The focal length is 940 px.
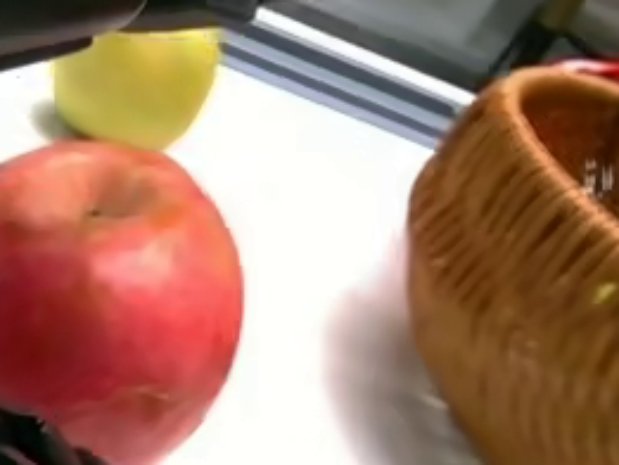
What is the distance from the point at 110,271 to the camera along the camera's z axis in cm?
16.5

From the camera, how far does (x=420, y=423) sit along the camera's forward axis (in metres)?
0.285

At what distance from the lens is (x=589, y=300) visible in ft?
0.717

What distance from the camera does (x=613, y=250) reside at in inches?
8.58

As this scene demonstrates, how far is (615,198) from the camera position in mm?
356

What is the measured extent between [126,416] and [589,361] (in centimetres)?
10.6

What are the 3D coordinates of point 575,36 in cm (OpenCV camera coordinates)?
(86.4, -65.0, 334.6)

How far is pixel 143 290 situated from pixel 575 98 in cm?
20.2

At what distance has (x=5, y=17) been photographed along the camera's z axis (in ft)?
0.249

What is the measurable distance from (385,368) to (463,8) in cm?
386.6

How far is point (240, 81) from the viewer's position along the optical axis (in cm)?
46.4

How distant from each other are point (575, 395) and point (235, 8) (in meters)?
0.133

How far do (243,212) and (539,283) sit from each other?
14.5 centimetres

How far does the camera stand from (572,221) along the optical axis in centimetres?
22.4

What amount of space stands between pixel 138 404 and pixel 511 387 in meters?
0.101

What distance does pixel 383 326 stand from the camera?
32.5 cm

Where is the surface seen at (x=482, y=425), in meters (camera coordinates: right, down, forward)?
(0.043, 0.050, 0.251)

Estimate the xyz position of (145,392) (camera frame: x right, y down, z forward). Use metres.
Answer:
(-0.030, 0.029, 0.168)
